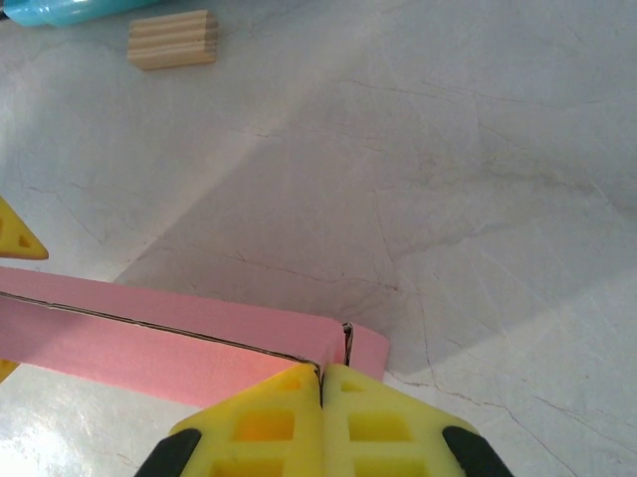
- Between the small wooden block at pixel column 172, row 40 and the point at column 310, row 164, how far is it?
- 0.125 meters.
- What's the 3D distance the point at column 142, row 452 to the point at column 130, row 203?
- 0.172 meters.
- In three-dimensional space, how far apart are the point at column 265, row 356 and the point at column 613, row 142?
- 0.203 meters.
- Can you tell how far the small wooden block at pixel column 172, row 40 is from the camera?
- 0.255 meters.
